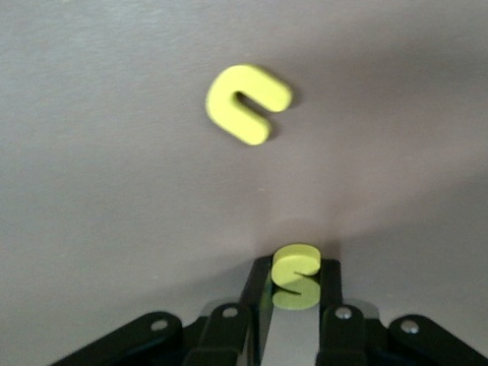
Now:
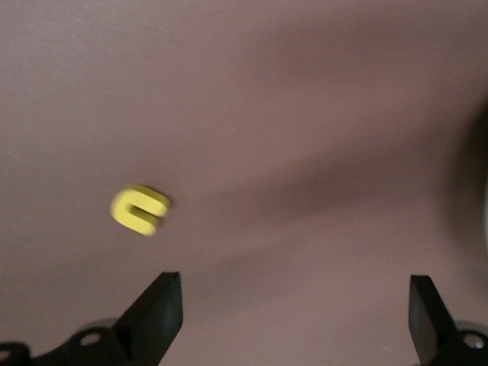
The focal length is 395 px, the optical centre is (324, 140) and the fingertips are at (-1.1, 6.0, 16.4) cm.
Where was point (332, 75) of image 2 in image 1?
out of view
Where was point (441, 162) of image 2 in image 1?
out of view
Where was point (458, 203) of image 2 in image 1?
out of view
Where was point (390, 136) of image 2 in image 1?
out of view
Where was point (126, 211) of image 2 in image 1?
[229, 104]
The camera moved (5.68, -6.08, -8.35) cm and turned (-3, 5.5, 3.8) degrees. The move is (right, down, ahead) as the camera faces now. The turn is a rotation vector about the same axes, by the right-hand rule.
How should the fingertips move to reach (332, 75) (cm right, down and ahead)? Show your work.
Match in image 1: out of view, so can't triangulate
Depth ≈ 20.7 cm
Right of the camera = (x − centre x) × depth ÷ focal length = (332 − 324) × 20.7 ÷ 395 = 0.4 cm
Down from the camera = (y − centre y) × depth ÷ focal length = (75 − 140) × 20.7 ÷ 395 = -3.4 cm
Offset = (right, down, depth) − fingertips = (0.4, -3.4, 20.7) − (-1.1, 6.0, 16.4) = (1.5, -9.4, 4.3) cm
Between the fingers? no
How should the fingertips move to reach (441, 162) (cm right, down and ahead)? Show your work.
Match in image 1: out of view, so can't triangulate
Depth ≈ 22.9 cm
Right of the camera = (x − centre x) × depth ÷ focal length = (441 − 324) × 22.9 ÷ 395 = 6.8 cm
Down from the camera = (y − centre y) × depth ÷ focal length = (162 − 140) × 22.9 ÷ 395 = 1.3 cm
Offset = (right, down, depth) − fingertips = (6.8, 1.3, 22.9) − (-1.1, 6.0, 16.4) = (7.9, -4.7, 6.5) cm
Between the fingers? no
